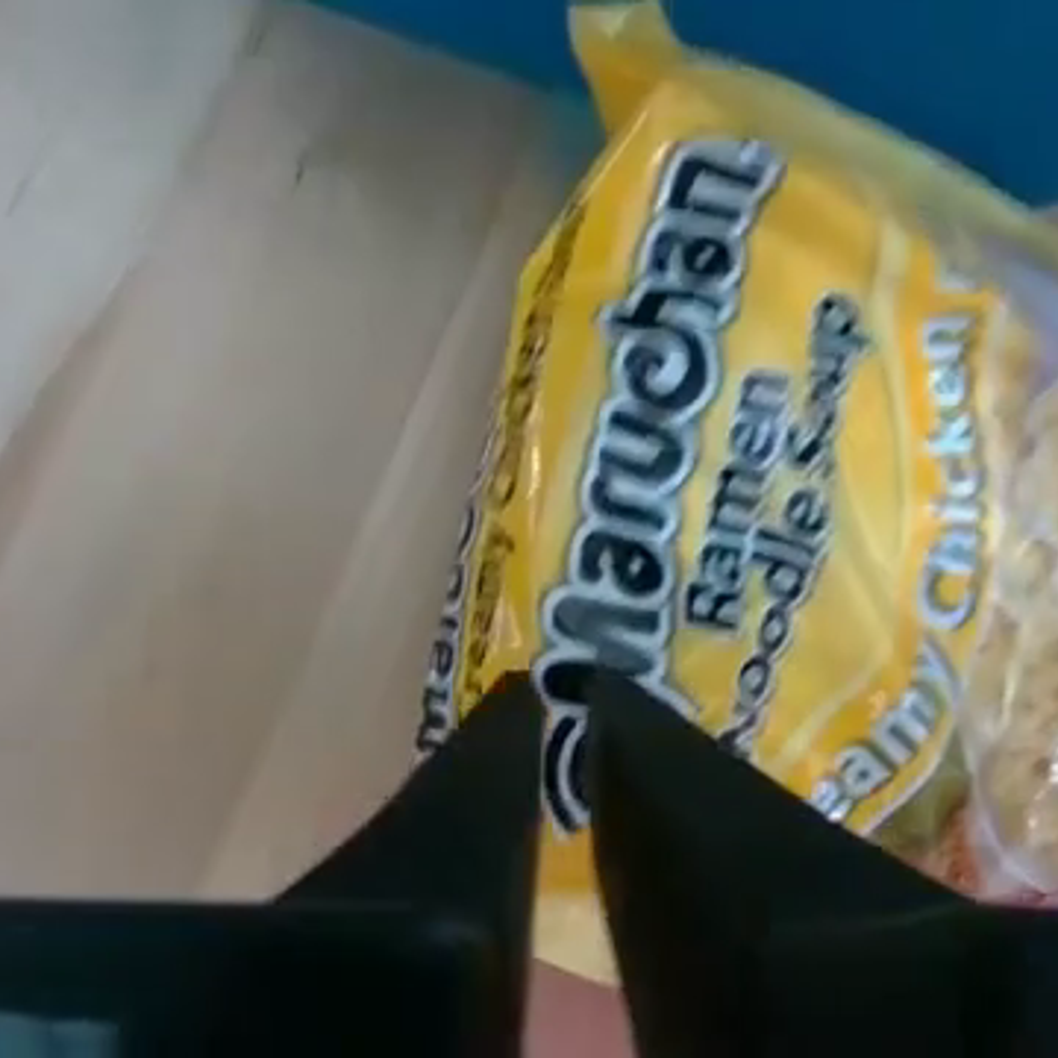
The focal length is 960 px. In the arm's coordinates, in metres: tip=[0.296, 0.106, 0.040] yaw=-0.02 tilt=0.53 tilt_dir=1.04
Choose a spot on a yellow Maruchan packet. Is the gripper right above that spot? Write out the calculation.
Yellow Maruchan packet: pixel (812, 501)
Spot straight below the gripper: (450, 688)
Gap right in the picture ≈ 0.035 m
Gap up in the picture ≈ 0.025 m
Picture right, in the arm's axes = (cos(yaw), sin(yaw)) = (cos(-0.02), sin(-0.02)) = (1.000, -0.020)
Picture up, in the arm's axes = (-sin(yaw), cos(yaw)) = (0.020, 1.000)
Move = gap right × picture right + gap up × picture up = 0.035 × (1.000, -0.020) + 0.025 × (0.020, 1.000) = (0.036, 0.024) m
Target = tip + move = (0.296, 0.106) + (0.036, 0.024) = (0.332, 0.130) m
Distance to move = √(0.036² + 0.024²) = 0.043 m
Lined up (within 0.02 m)? 0.043 ≥ 0.02, so no
